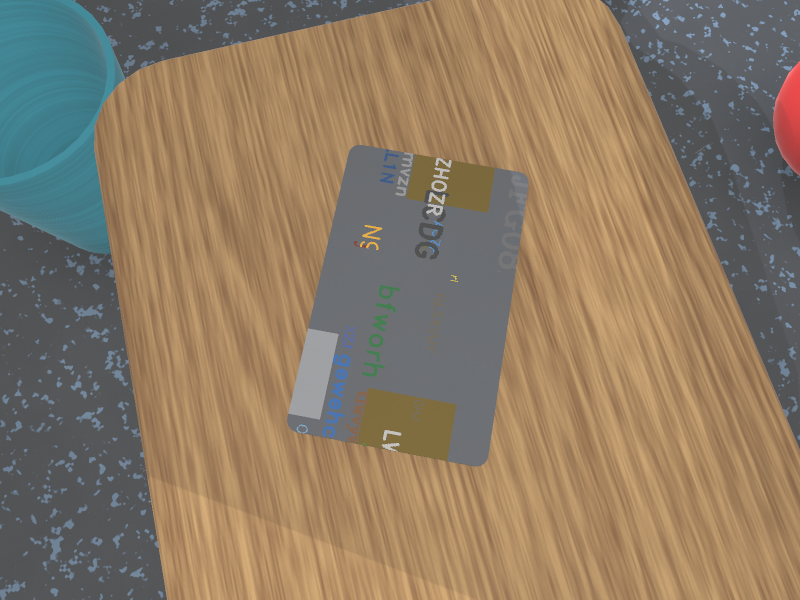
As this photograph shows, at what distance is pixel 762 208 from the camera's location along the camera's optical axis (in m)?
0.356

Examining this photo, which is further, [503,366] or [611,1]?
[611,1]

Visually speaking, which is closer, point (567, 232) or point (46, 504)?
point (567, 232)

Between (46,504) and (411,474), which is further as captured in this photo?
(46,504)

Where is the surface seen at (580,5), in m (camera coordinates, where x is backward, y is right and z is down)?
(-0.217, 0.058, -0.095)

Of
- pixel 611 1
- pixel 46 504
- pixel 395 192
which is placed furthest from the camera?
pixel 611 1

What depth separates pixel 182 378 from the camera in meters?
0.183

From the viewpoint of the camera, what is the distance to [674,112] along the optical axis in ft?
1.218

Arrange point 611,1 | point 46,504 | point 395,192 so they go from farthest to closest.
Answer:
point 611,1
point 46,504
point 395,192

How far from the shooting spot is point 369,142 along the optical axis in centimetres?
20.3

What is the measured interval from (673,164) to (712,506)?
3.84 inches

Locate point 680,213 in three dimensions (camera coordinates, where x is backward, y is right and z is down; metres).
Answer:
(-0.197, 0.082, -0.025)

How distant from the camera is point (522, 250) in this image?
0.194m

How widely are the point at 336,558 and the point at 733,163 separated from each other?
307 millimetres

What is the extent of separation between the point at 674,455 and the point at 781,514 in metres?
0.030

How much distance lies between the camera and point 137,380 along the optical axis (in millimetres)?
183

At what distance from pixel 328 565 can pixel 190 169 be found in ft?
0.388

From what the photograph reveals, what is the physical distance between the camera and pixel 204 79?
0.209m

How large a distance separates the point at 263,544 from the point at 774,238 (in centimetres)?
30.6

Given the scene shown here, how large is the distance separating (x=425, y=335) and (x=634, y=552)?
7.7 cm

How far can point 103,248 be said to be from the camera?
1.103 ft

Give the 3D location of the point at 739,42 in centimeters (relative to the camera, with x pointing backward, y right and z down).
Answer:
(-38.4, 19.3, -14.6)

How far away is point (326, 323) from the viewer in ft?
0.612
